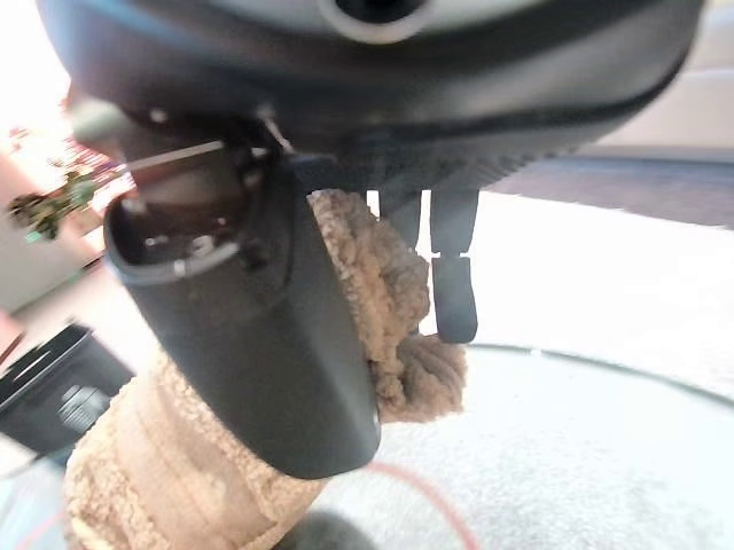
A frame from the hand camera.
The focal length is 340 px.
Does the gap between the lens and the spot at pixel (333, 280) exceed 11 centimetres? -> no
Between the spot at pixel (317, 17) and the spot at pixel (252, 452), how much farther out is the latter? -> By about 3.6 centimetres.
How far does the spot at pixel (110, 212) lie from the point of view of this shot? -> The spot at pixel (110, 212) sits about 5.3 centimetres away.
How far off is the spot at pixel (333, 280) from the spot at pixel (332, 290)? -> Around 0.3 centimetres.
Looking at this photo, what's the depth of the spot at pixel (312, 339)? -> It's 6.0 centimetres away.
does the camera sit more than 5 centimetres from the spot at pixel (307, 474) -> yes
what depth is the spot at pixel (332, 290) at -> Close to 6.7 centimetres.
